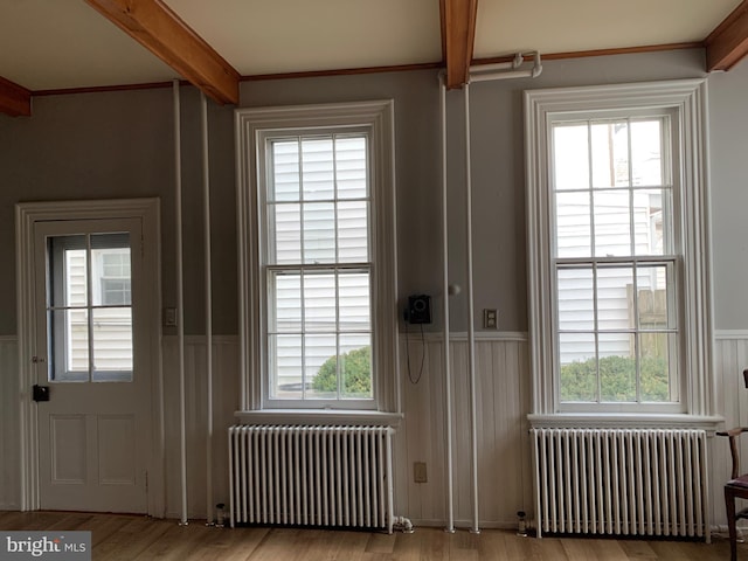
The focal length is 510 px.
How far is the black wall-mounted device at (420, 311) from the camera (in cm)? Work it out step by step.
Endpoints: (419, 294), (419, 325)
Real size: about 17.5 cm
Size in the image = 325 - 294 = 31 px
Distance from the camera = focal length * real size / size in the image = 510 * 17.5 / 31 = 287.9 cm
